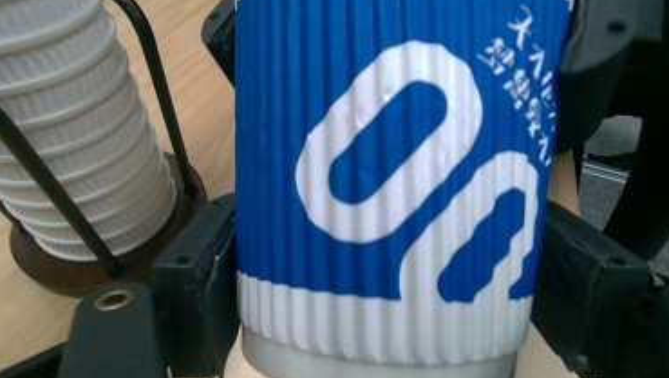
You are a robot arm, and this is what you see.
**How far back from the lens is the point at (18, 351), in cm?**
The range from the camera to the point at (18, 351) is 18.8 cm.

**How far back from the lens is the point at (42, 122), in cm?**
The range from the camera to the point at (42, 122) is 14.8 cm.

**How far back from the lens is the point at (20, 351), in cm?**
The range from the camera to the point at (20, 351) is 18.8 cm.

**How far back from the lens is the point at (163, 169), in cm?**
The range from the camera to the point at (163, 169) is 21.9 cm.

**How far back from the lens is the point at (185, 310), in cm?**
The range from the camera to the point at (185, 310) is 6.6 cm.

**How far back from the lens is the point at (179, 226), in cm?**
The range from the camera to the point at (179, 226) is 23.0 cm.

